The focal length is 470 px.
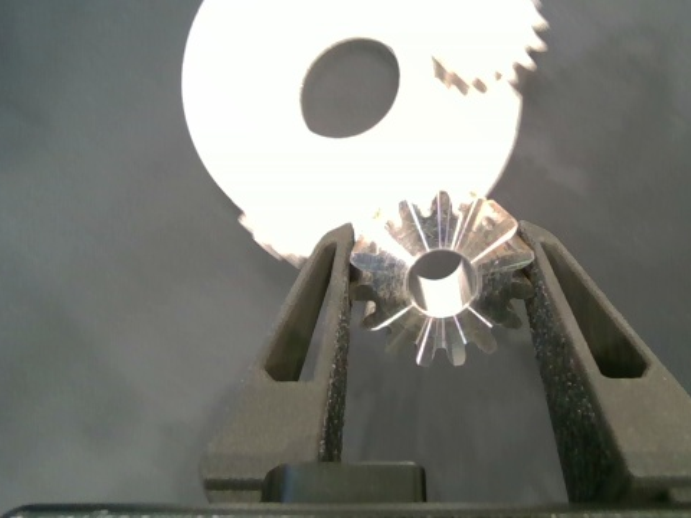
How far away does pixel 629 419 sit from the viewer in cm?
6.4

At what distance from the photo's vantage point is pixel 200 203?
22.0 cm

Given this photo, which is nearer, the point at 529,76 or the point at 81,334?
the point at 529,76

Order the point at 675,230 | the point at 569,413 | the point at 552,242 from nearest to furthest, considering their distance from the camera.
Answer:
1. the point at 569,413
2. the point at 552,242
3. the point at 675,230

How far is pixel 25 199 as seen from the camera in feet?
0.77

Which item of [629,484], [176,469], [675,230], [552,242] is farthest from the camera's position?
[176,469]

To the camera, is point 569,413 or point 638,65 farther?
point 638,65

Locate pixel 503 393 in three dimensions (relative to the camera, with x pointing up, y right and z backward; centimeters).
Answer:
(-5.9, 6.9, -19.7)

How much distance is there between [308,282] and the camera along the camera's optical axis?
98 mm

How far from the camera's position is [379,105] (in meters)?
0.20

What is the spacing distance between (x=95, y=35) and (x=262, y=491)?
240 mm

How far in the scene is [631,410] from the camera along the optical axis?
65mm

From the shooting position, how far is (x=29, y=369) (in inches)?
9.18

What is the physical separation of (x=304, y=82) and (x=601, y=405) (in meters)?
0.18

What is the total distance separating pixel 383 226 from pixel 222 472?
0.198ft

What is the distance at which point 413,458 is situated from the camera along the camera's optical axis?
204 millimetres

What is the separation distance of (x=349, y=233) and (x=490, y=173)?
10.7 cm

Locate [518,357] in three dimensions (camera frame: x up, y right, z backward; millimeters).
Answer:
(-43, 75, -196)

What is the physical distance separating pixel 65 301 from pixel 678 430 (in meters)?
0.24

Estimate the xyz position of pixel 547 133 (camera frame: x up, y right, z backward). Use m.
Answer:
(0.054, 0.087, -0.194)

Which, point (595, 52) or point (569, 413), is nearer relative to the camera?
point (569, 413)

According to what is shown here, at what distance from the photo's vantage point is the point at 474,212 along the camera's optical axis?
10.3cm

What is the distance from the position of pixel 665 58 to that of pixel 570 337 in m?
0.17
